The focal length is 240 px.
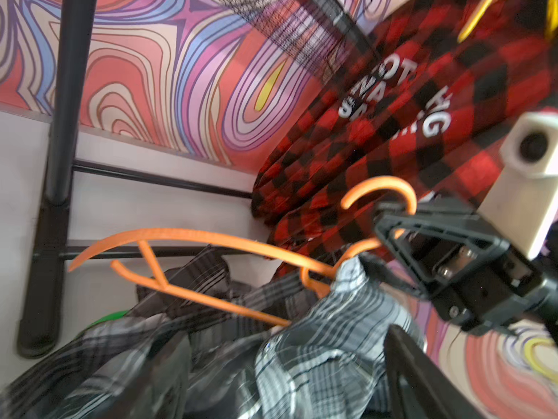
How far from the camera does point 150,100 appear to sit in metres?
0.537

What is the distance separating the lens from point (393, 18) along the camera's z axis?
495 mm

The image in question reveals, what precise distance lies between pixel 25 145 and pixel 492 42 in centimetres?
75.2

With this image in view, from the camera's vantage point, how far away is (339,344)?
21.9 centimetres

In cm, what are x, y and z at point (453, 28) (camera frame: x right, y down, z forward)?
(28.6, -27.8, 39.9)

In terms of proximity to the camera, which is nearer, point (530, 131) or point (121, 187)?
point (530, 131)

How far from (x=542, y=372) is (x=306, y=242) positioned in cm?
60.0

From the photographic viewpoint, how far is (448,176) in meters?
0.323

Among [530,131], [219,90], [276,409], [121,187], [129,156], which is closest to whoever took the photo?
[530,131]

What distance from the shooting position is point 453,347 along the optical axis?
66.2cm

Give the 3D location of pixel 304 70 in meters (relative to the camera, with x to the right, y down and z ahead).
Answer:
(0.063, -0.326, 0.607)

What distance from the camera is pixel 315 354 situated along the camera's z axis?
0.223m

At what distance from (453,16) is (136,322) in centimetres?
61.5

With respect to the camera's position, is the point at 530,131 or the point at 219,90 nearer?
the point at 530,131

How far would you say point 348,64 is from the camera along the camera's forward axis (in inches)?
21.26

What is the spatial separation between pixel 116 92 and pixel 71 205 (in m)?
0.237

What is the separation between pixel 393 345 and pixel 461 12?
533 millimetres

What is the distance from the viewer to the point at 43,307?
0.988 feet

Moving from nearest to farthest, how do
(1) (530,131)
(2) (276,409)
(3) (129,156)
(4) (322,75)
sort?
(1) (530,131) → (2) (276,409) → (3) (129,156) → (4) (322,75)

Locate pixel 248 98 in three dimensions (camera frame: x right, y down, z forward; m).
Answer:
(-0.078, -0.265, 0.615)

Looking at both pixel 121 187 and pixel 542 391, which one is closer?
pixel 121 187

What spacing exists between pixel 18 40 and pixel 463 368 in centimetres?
113.9

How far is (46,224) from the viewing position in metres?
0.347
